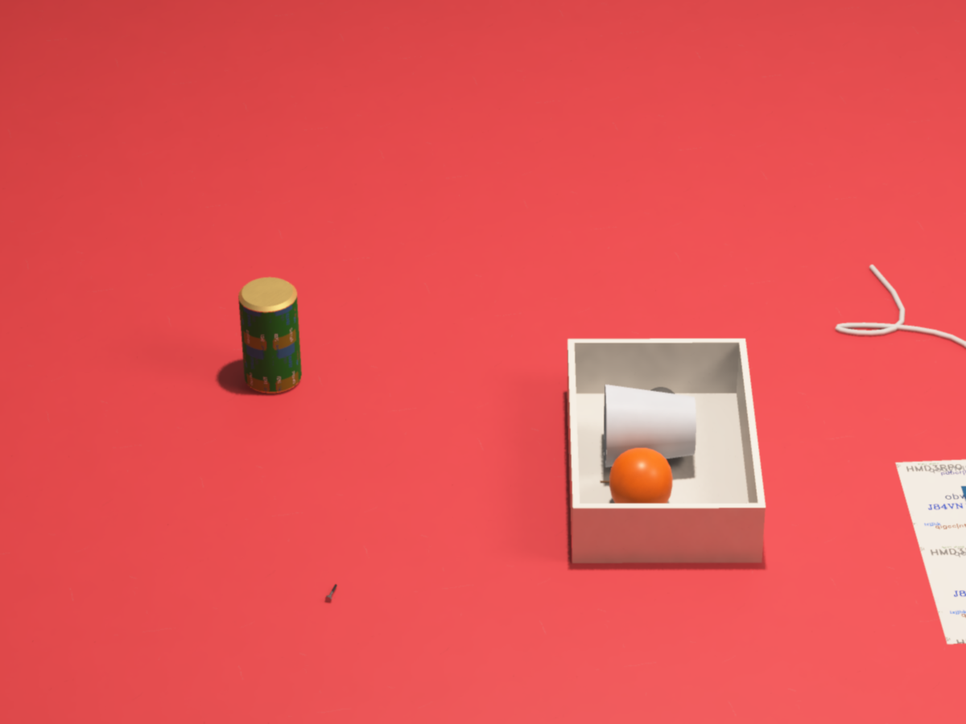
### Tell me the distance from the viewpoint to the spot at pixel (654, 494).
approx. 289cm

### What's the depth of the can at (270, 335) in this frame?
approx. 307cm

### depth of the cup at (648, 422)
approx. 295cm

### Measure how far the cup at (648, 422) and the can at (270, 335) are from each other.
approx. 45cm

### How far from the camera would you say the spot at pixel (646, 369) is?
approx. 309cm

